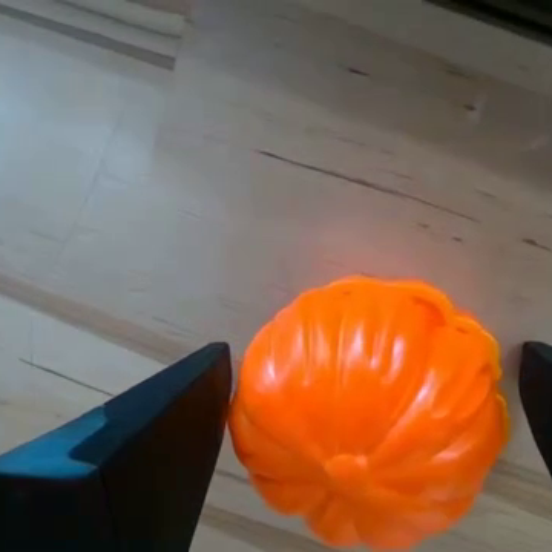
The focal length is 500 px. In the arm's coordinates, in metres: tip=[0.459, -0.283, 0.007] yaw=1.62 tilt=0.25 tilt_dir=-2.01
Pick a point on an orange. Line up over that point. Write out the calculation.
Orange: pixel (370, 414)
Going straight down, the gripper lands at: (376, 362)
Error right in the picture ~ 0.002 m
Error up in the picture ~ 0.001 m
Picture right, in the arm's axes = (cos(yaw), sin(yaw)) = (cos(1.62), sin(1.62)) = (-0.049, 0.999)
Picture up, in the arm's axes = (-sin(yaw), cos(yaw)) = (-0.999, -0.049)
Move = error right * picture right + error up * picture up = 0.002 * (-0.049, 0.999) + 0.001 * (-0.999, -0.049) = (-0.001, 0.002) m
Target = tip + move = (0.459, -0.283) + (-0.001, 0.002) = (0.458, -0.281) m
Distance to move = sqrt((-0.001)**2 + 0.002**2) = 0.002 m
Lined up already (within 0.02 m)? 0.002 < 0.02, so yes
